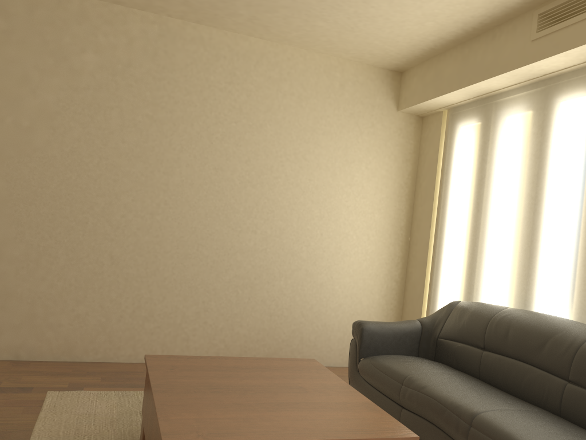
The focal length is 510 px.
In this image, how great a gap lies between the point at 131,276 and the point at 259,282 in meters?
1.14

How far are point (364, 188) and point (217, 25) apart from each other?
205cm

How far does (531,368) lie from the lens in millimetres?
3017

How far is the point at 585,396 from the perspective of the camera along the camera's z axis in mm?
2653

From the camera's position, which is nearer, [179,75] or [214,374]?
[214,374]

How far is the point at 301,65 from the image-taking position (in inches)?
190

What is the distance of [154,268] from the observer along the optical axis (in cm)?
440

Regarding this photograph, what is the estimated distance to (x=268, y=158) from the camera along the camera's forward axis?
4.73m

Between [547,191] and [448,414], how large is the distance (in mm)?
1795

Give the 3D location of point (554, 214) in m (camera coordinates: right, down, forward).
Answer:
(1.81, -0.04, 3.52)

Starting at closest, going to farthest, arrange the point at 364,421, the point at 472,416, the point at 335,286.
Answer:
1. the point at 364,421
2. the point at 472,416
3. the point at 335,286

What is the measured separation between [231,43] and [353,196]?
1.84 m

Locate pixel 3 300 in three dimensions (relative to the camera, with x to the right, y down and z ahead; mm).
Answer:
(-2299, 638, 4026)

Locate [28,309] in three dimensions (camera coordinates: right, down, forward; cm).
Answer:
(-213, 72, 408)

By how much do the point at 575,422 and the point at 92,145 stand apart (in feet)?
12.8

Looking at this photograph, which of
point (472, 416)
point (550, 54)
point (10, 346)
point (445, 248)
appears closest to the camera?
point (472, 416)

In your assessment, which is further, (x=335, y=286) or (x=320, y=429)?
(x=335, y=286)

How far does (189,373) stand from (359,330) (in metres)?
1.60

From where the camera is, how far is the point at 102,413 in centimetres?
318

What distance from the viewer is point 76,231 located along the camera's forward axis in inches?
165

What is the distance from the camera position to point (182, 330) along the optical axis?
177 inches

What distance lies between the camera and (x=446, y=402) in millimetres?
2797

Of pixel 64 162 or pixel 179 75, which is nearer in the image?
pixel 64 162
